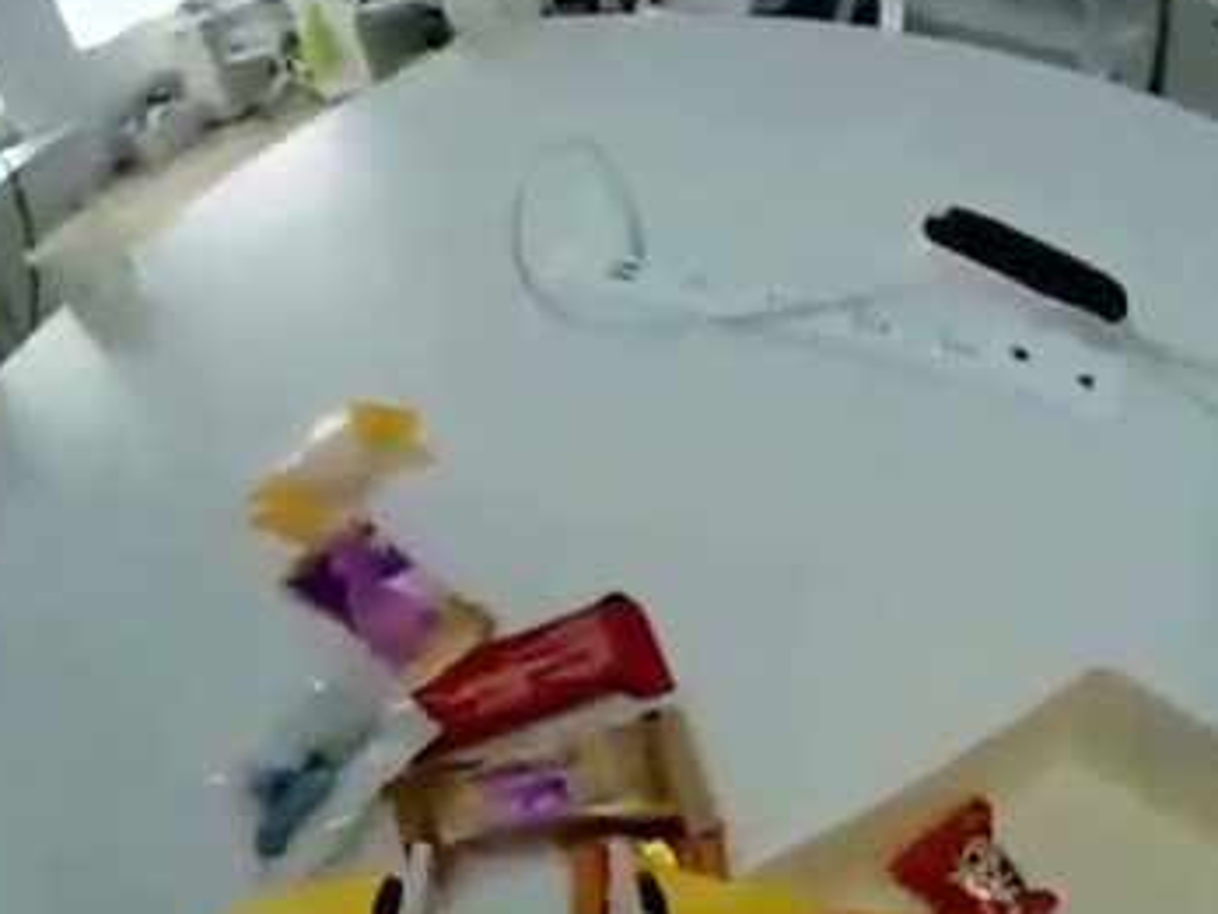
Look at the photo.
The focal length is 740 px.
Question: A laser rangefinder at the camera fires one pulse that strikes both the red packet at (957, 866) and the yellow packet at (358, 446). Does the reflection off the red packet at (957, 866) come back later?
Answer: no

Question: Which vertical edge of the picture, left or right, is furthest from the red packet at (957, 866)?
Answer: left

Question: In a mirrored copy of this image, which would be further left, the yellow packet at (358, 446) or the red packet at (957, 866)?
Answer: the red packet

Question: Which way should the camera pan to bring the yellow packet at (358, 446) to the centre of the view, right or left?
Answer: left

